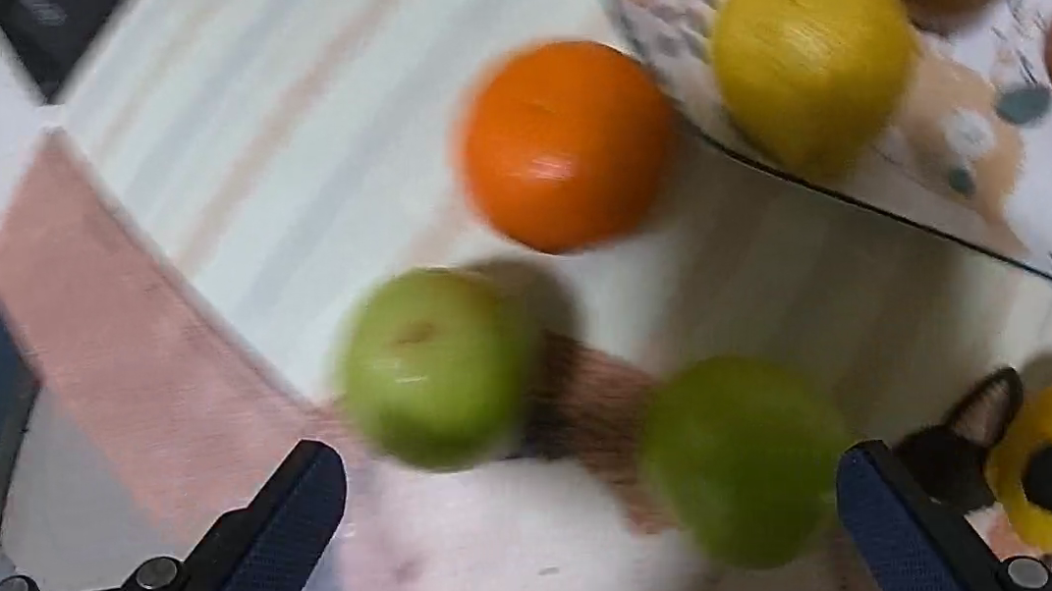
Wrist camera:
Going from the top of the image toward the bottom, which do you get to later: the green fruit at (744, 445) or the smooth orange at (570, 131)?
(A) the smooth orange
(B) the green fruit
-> (B) the green fruit
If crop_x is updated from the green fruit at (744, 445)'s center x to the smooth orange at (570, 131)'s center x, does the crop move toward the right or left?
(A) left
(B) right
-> (A) left
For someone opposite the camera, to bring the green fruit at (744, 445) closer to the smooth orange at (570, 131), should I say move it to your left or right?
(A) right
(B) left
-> (A) right
